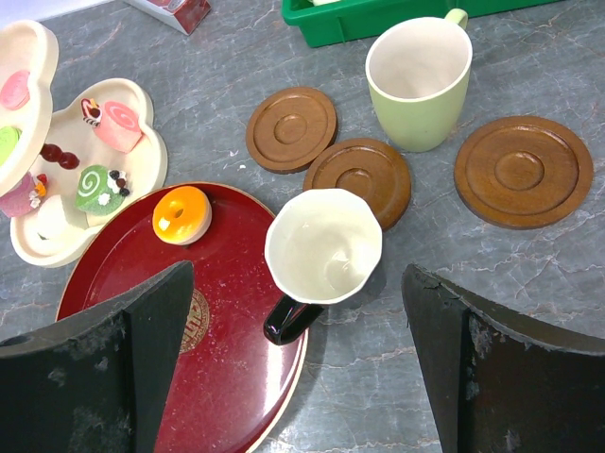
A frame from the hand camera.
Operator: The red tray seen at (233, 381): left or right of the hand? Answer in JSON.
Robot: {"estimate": "left"}
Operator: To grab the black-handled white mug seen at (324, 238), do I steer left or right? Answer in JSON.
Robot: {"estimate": "right"}
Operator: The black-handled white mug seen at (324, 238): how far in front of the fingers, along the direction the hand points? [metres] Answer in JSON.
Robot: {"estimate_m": 0.082}
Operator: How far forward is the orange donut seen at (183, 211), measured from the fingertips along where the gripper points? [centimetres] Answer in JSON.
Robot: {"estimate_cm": 18.8}
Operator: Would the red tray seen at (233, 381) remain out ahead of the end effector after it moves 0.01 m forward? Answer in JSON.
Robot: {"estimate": true}
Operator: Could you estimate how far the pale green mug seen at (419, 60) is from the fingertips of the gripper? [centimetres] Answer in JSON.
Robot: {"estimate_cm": 27.2}
